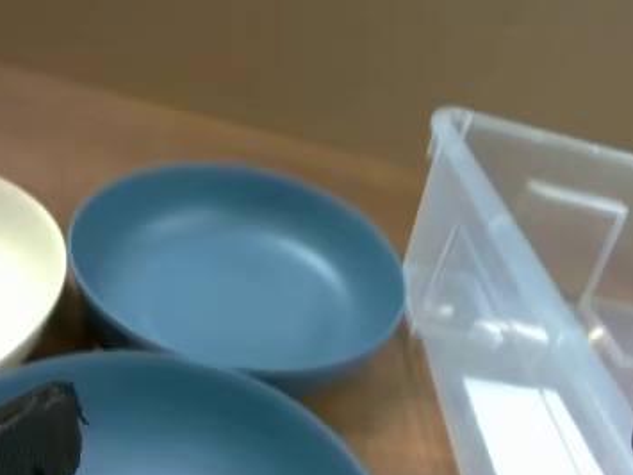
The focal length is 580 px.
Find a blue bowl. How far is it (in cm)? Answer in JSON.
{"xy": [239, 275], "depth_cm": 38.8}
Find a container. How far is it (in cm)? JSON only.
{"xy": [607, 274], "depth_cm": 46.4}
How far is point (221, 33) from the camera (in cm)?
55.5
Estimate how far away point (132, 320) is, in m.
0.33
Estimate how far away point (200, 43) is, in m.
0.56
